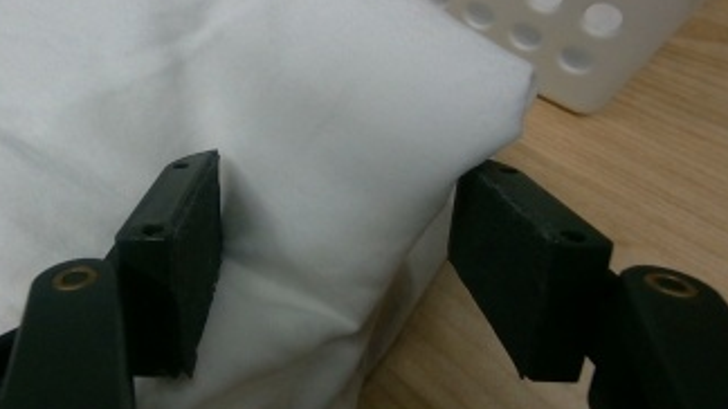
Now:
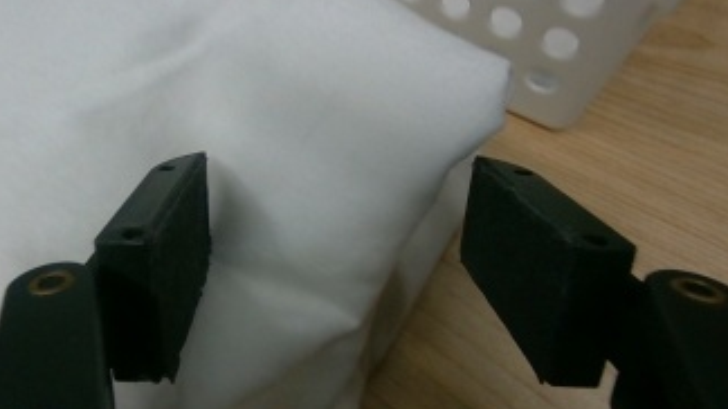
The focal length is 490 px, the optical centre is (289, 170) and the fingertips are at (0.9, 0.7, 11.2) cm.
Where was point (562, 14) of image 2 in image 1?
out of view
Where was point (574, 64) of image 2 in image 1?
[613, 42]
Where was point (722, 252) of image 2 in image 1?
out of view
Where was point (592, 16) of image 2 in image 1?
out of view
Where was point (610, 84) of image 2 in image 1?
[639, 73]
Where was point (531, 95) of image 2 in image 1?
[562, 76]
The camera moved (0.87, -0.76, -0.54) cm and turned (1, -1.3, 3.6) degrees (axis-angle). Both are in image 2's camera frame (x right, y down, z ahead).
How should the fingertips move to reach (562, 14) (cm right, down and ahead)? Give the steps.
In image 1: out of view, so can't triangulate
Estimated depth ≈ 12.0 cm
Right of the camera = (x - centre x) * depth / focal length = (562 - 289) * 12.0 / 490 = 6.7 cm
Down from the camera = (y - centre y) * depth / focal length = (14 - 170) * 12.0 / 490 = -3.8 cm
From the fingertips = (right, down, depth) - fingertips = (6.7, -3.8, 12.0) - (0.9, 0.7, 11.2) = (5.8, -4.5, 0.8) cm
Would the fingertips close on that exact spot? no
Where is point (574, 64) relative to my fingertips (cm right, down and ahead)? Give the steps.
In image 1: (613, 42)
Lens distortion: small
Without the rotation = (613, 42) rotated by (-1, 1.3, -3.6) degrees = (619, 29)
Disparity in x = 619 - 574 = 45 px
Pixels from centre = 619 - 289 = 330 px
Depth = (focal length * move right - pixels from centre * move ahead) / disparity = (490 * 0.87 - 330 * (-0.54)) / 45 = (426.3 - (-178.2)) / 45 = 604.5 / 45 = 13.4 cm
Right of the camera = (x - centre x) * depth / focal length = (574 - 289) * 13.4 / 490 = 7.8 cm
Down from the camera = (y - centre y) * depth / focal length = (64 - 170) * 13.4 / 490 = -2.9 cm
From the fingertips = (right, down, depth) - fingertips = (7.8, -2.9, 13.4) - (0.9, 0.7, 11.2) = (6.9, -3.6, 2.2) cm
Would the fingertips close on that exact spot? no
